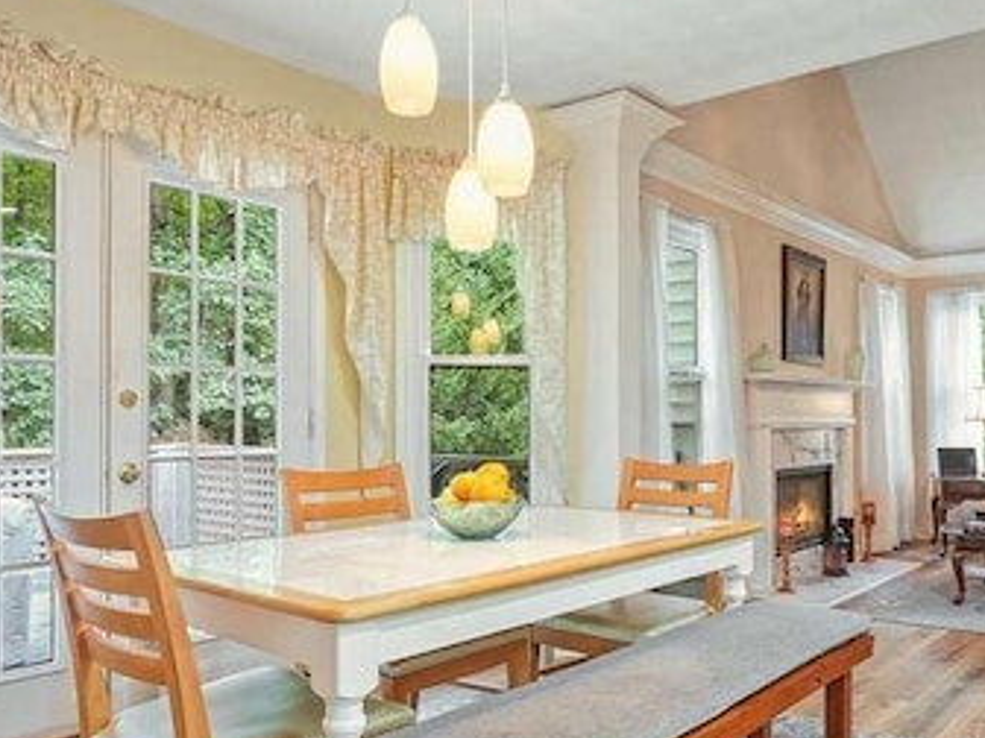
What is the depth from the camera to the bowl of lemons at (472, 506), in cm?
221.9
